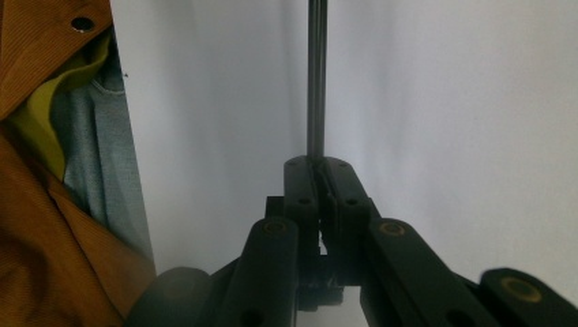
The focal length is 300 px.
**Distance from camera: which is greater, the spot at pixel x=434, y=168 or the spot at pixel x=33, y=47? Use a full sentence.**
Given the spot at pixel x=434, y=168 and the spot at pixel x=33, y=47, the farther one from the lens is the spot at pixel x=33, y=47.

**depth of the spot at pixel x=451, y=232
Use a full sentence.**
The camera is separated from the spot at pixel x=451, y=232 by 5.8 inches.

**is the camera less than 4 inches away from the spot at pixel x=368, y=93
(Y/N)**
N

